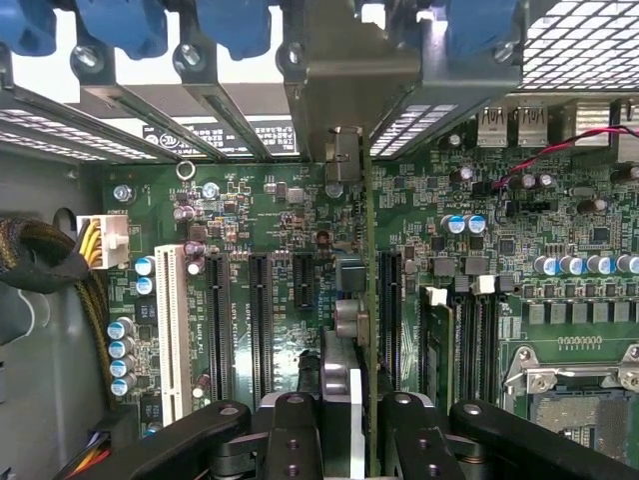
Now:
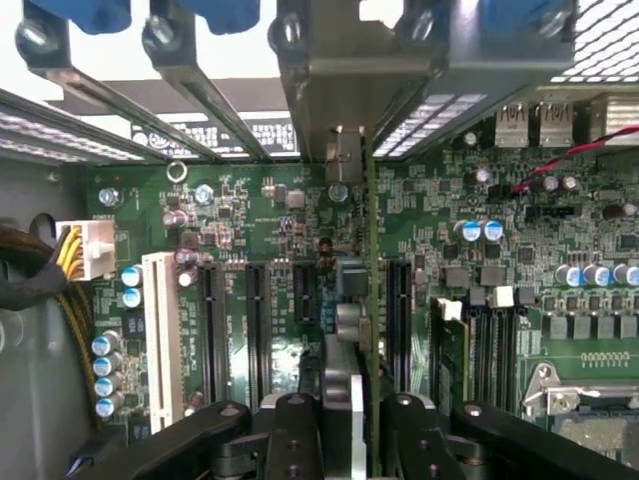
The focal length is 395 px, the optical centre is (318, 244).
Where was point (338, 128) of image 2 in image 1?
[337, 129]
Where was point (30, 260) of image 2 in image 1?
[54, 250]
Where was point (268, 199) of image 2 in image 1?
[269, 195]
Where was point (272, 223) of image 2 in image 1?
[273, 217]
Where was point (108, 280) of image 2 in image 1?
[122, 270]
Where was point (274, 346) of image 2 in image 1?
[275, 331]
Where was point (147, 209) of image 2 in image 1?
[158, 205]
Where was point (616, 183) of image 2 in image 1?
[589, 180]
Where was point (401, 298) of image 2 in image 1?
[392, 286]
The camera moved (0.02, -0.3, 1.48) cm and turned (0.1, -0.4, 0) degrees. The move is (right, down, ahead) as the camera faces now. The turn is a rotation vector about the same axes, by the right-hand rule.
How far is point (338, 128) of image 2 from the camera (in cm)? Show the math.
Match in image 1: (337, 129)
Lens distortion: small
Corrected for the turn = (337, 129) rotated by (-0.1, 0.4, 0) degrees = (340, 130)
Shift in x = 340 − 338 = 2 px, too small to triangulate
Estimated depth ≈ 11.1 cm
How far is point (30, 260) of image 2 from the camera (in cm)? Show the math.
Match in image 1: (54, 250)
Lens distortion: small
Corrected for the turn = (54, 250) rotated by (-0.1, 0.4, 0) degrees = (58, 251)
Shift in x = 58 − 30 = 28 px
Pixels from centre = 58 − 318 = -260 px
Depth = (focal length × move right − pixels from centre × move ahead) / shift = (395 × 0.02 − (-260) × 1.48) / 28 = (7.9 − (-384.8)) / 28 = 392.7 / 28 = 14.0 cm
